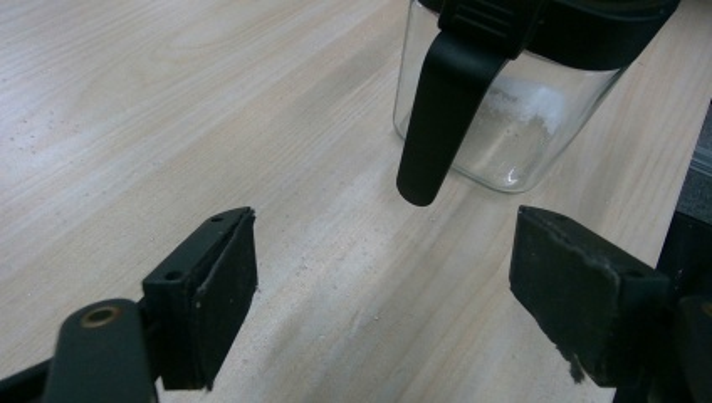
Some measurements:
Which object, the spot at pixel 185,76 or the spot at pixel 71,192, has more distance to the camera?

The spot at pixel 185,76

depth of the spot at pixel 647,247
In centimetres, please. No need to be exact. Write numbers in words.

Fifteen centimetres

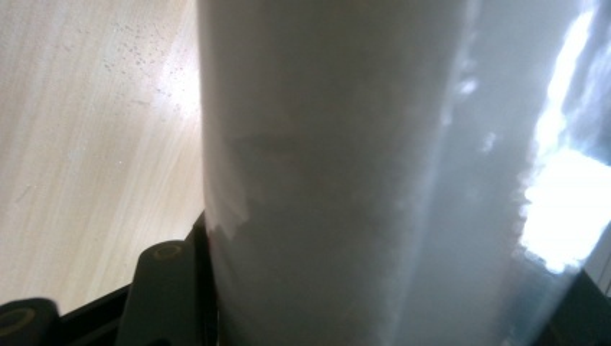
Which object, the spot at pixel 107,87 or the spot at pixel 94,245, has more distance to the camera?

The spot at pixel 94,245

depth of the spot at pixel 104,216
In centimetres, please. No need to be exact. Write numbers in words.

Twenty-two centimetres

